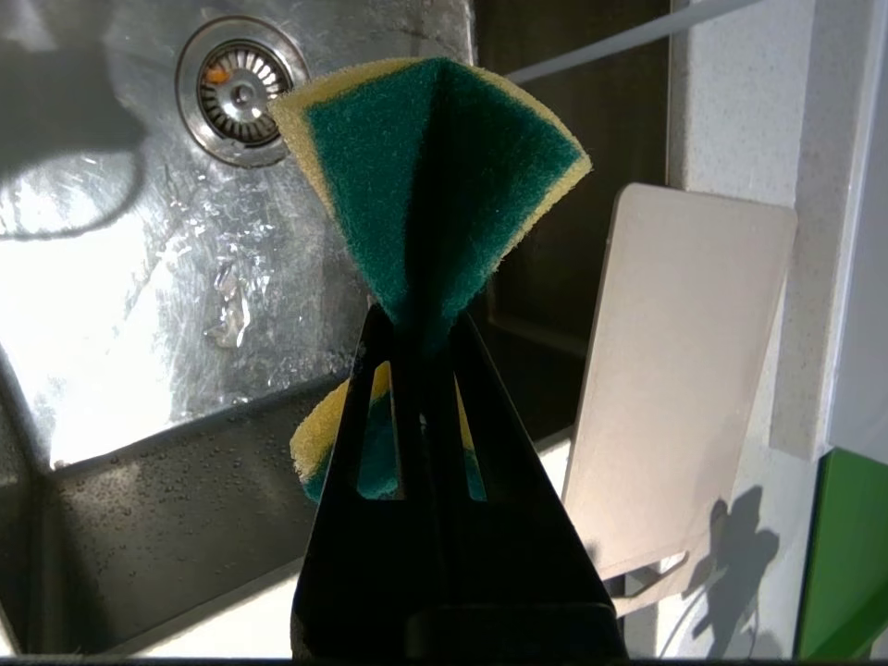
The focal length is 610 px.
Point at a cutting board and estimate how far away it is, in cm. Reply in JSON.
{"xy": [697, 255], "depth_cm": 47.3}
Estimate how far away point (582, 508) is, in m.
0.476
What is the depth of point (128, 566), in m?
0.385
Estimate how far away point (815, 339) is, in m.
0.557
